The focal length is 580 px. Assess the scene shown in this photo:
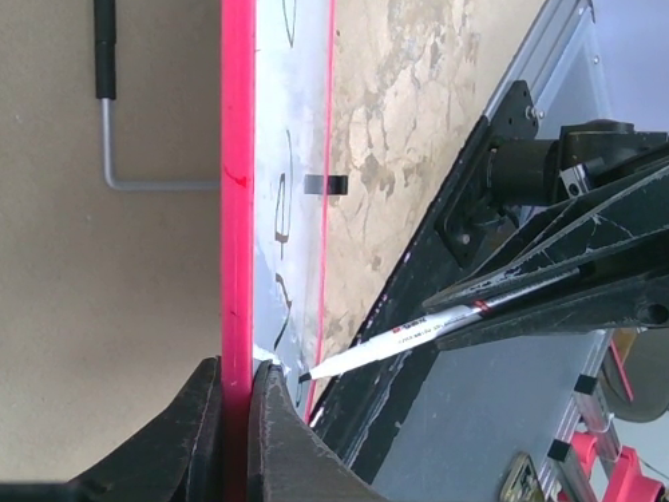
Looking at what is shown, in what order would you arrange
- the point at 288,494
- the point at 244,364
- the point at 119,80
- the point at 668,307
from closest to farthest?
the point at 288,494
the point at 244,364
the point at 668,307
the point at 119,80

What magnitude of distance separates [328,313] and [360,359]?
0.197 metres

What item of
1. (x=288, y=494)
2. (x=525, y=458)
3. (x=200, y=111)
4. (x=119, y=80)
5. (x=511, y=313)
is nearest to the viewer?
(x=288, y=494)

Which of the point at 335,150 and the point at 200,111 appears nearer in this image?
the point at 200,111

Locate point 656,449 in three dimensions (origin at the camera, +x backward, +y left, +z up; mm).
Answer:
(-2414, -1286, -801)

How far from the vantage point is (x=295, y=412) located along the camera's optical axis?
0.105 metres

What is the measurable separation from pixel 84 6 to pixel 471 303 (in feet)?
0.743

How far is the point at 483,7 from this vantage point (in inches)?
22.01

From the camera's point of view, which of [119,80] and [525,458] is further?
[525,458]

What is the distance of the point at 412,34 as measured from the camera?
18.87 inches

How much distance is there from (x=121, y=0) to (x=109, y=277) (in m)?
0.141

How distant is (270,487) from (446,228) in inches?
19.16

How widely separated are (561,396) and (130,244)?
74.2cm

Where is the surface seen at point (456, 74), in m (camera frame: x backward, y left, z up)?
(-0.539, -0.108, 0.158)

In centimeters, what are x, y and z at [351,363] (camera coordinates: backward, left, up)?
(-24.6, -0.6, -4.8)

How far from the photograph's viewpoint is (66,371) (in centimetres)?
28.2

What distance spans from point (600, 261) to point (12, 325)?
259 millimetres

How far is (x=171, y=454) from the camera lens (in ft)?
0.272

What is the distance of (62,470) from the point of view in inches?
11.23

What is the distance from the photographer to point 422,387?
1.812ft

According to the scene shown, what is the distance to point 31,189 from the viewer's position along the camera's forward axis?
10.19 inches

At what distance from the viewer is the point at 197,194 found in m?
0.333
